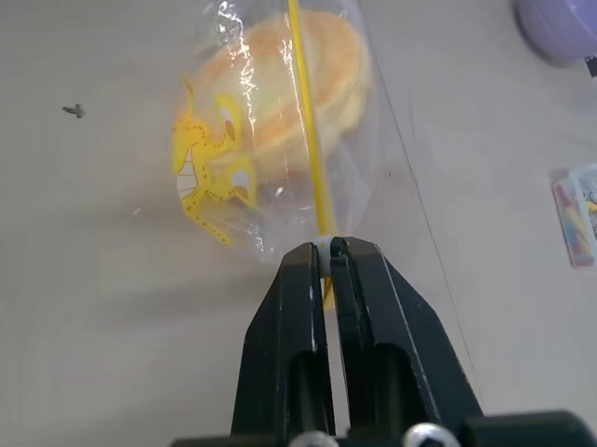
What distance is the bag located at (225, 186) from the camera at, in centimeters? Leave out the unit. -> 15
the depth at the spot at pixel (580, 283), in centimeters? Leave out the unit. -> 34
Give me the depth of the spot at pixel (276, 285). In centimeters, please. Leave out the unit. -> 8
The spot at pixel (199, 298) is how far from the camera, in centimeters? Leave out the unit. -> 17
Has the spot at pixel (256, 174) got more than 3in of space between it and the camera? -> Yes
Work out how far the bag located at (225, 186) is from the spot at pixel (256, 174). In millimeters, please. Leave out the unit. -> 14
